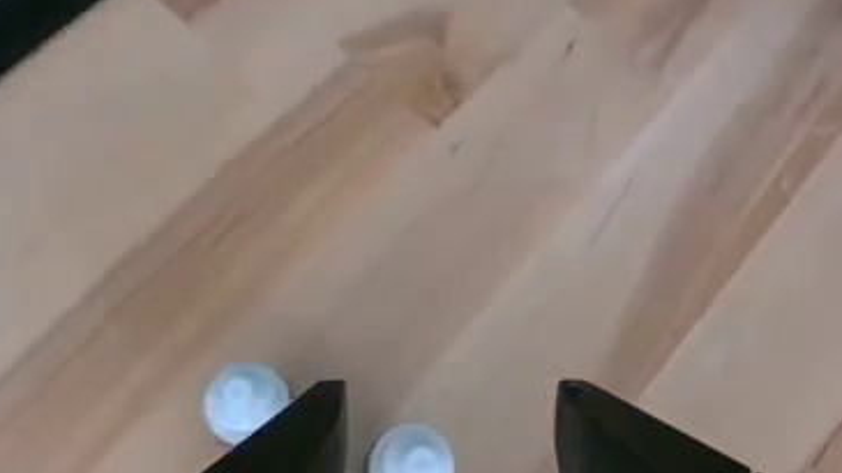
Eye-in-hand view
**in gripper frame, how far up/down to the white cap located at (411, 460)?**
Down: 2.4 cm.

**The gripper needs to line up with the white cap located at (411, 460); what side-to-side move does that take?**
Left: 0.7 cm.

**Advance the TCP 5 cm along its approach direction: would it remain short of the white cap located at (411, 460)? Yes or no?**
No.

